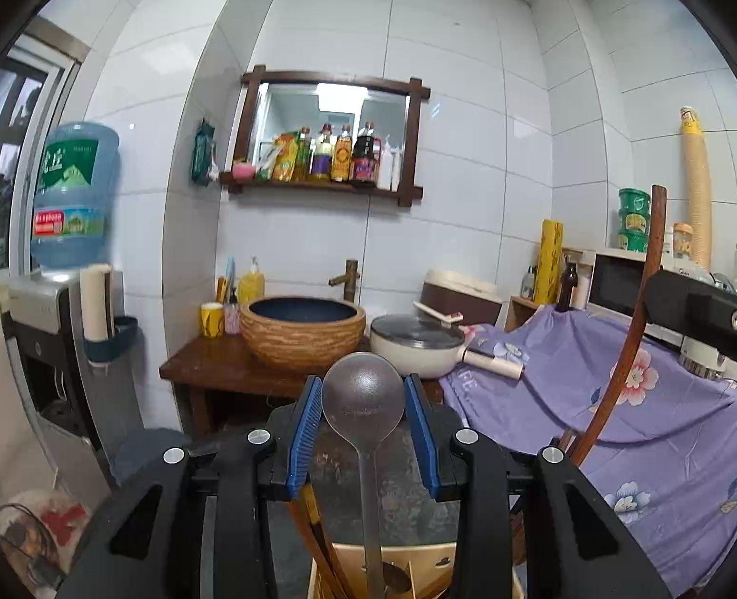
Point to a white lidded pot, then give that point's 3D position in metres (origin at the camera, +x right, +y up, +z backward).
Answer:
(417, 345), at (0.126, -0.118, -0.739)

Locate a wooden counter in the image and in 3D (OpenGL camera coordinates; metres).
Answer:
[207,362], at (-0.467, -0.180, -0.742)

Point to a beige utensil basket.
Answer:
[437,558]

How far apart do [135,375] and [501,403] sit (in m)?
1.124

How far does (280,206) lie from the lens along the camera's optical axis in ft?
3.455

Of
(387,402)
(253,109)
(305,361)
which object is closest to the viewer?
(387,402)

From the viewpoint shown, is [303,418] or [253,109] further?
[253,109]

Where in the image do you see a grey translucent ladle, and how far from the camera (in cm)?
[363, 391], 12.3 cm

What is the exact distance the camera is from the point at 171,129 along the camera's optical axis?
578 mm

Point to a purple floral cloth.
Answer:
(651, 415)

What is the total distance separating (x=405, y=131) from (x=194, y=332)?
3.641 ft

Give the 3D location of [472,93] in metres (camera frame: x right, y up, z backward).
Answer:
(0.479, 0.952, -1.034)

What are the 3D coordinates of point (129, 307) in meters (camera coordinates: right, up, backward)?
(-0.715, -0.018, -0.659)

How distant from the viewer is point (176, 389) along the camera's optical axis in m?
0.734

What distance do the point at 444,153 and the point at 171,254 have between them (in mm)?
1080

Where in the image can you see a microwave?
[617, 282]

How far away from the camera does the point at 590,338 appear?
2.444ft

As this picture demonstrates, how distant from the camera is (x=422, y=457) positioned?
0.254ft

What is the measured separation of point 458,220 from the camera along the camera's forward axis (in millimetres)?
1152

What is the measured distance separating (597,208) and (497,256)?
1.718 ft

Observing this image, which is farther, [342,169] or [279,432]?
[342,169]

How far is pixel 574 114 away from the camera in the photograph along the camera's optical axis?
91.8 cm

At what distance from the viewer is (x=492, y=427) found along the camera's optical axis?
683mm
